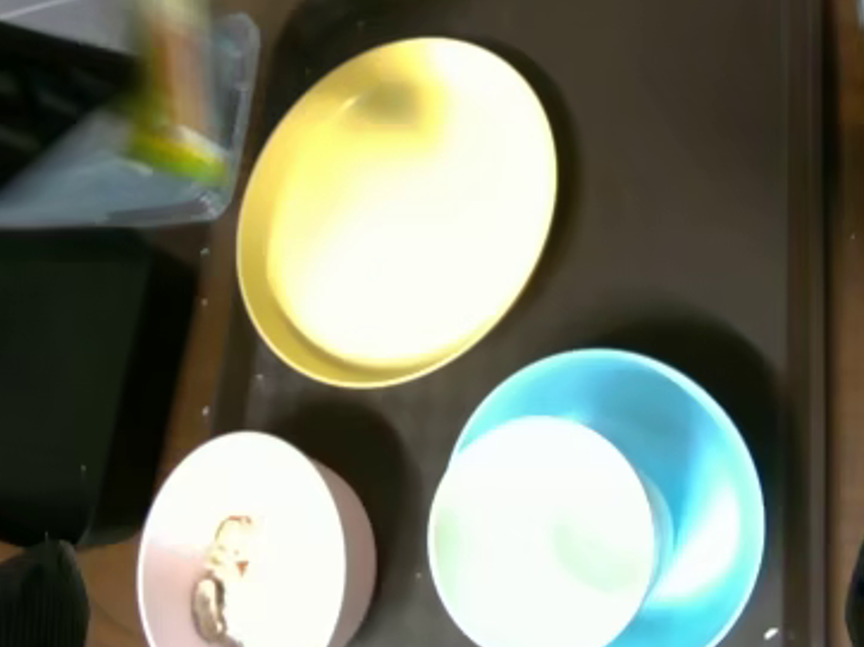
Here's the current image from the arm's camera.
Toward the blue bowl at (605, 387): must the white bowl at (249, 476) shift left or right in the frame?
(a) left (b) right
Answer: b
Is the yellow plate at (397, 208) left of the robot's gripper in this frame?
(a) Yes (b) No
Answer: a
Is moving the gripper left a move away from the brown tray at (645, 3)?
(a) No (b) Yes
Answer: b
To put the blue bowl at (605, 387) at the brown tray at (645, 3), which way in the frame must it move? Pick up or down.
(a) up (b) down
Answer: a
gripper goes 40 centimetres forward, fingertips past the brown tray at (645, 3)?
(a) Yes (b) No
Answer: a
From the white bowl at (249, 476), is the yellow plate at (397, 208) down or up in the frame?
(a) up (b) down
Answer: a
